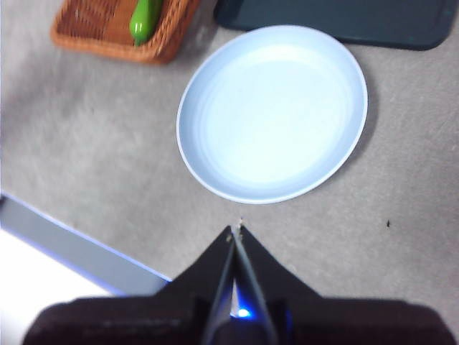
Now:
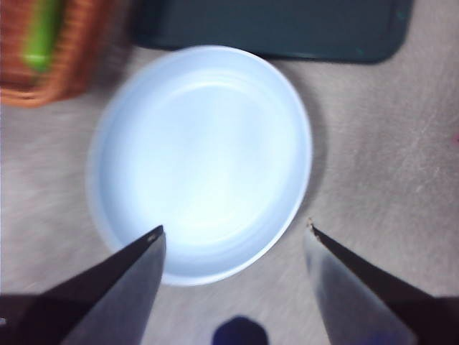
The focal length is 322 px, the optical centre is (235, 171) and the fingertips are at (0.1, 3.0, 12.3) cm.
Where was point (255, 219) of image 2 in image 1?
[311, 164]
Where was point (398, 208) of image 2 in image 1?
[435, 162]
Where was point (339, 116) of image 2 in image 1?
[390, 88]
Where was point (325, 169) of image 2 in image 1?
[375, 129]
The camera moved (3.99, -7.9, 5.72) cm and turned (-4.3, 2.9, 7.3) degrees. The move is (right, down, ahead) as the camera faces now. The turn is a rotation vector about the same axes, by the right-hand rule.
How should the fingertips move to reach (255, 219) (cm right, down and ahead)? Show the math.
In image 1: (311, 164)
Lens distortion: small
With the camera's turn undone = (311, 164) rotated by (4.3, -2.9, -7.3) degrees = (291, 131)
Parallax in y = 131 - 219 = -88 px
Pixels from centre = 131 - 171 = -40 px
Depth = (focal length * move down - pixels from centre * move ahead) / parallax = (322 * (-7.9) - (-40) * 5.72) / (-88) = (-2543.8 - (-228.8)) / (-88) = -2315 / (-88) = 26.3 cm
Right of the camera = (x - centre x) * depth / focal length = (255 - 235) * 26.3 / 322 = 1.6 cm
Down from the camera = (y - centre y) * depth / focal length = (219 - 171) * 26.3 / 322 = 3.9 cm
Offset = (right, down, depth) - fingertips = (1.6, 3.9, 26.3) - (0.1, 3.0, 12.3) = (1.5, 0.9, 14.0) cm
Would closing now pinch that exact spot? no
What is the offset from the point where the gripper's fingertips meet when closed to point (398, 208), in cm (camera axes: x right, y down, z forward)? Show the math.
In image 1: (435, 162)
Lens distortion: small
With the camera's turn undone = (435, 162) rotated by (4.3, -2.9, -7.3) degrees = (410, 115)
Parallax in y = 115 - 208 = -93 px
Pixels from centre = 115 - 171 = -56 px
Depth = (focal length * move down - pixels from centre * move ahead) / parallax = (322 * (-7.9) - (-56) * 5.72) / (-93) = (-2543.8 - (-320.32)) / (-93) = -2223.48 / (-93) = 23.9 cm
Right of the camera = (x - centre x) * depth / focal length = (398 - 235) * 23.9 / 322 = 12.1 cm
Down from the camera = (y - centre y) * depth / focal length = (208 - 171) * 23.9 / 322 = 2.7 cm
Offset = (right, down, depth) - fingertips = (12.1, 2.7, 23.9) - (0.1, 3.0, 12.3) = (12.0, -0.3, 11.6) cm
Would closing now pinch that exact spot? no
